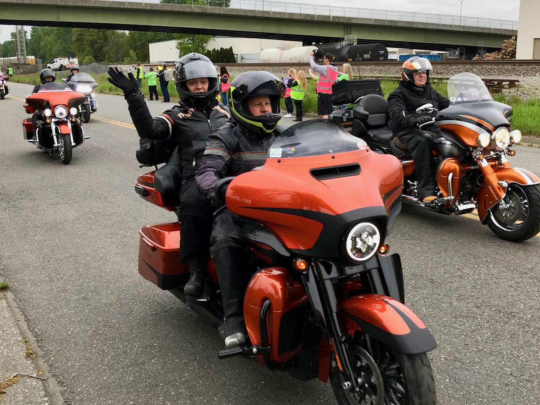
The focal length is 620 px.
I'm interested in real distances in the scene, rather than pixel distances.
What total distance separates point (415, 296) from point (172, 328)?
1.87 metres

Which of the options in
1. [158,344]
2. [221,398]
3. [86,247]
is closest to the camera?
[221,398]

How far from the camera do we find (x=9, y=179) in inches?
399

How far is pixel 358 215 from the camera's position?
104 inches

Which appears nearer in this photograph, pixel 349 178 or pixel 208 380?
pixel 349 178

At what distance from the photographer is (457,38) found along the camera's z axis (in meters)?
74.3

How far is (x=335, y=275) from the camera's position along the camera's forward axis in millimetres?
2910

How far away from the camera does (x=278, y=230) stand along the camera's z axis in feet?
9.60

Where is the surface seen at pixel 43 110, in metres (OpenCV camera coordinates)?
(-4.37, -1.77, 11.93)

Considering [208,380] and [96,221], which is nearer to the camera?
[208,380]

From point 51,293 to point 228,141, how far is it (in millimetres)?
2410

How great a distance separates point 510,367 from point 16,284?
4.02 metres

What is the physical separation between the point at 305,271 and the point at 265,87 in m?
1.14

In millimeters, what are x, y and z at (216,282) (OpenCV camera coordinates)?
(-344, 513, 3961)

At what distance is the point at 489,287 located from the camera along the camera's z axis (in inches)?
193

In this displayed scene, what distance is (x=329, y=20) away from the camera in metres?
68.2

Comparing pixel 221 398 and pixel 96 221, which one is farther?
pixel 96 221

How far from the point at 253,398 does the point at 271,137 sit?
60.9 inches

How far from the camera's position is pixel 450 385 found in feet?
11.5

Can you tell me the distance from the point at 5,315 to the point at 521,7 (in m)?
52.4

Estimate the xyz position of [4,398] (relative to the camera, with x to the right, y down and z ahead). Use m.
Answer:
(-1.50, 1.11, 3.50)

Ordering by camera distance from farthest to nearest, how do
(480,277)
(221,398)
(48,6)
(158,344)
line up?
(48,6)
(480,277)
(158,344)
(221,398)

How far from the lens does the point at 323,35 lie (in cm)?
6916
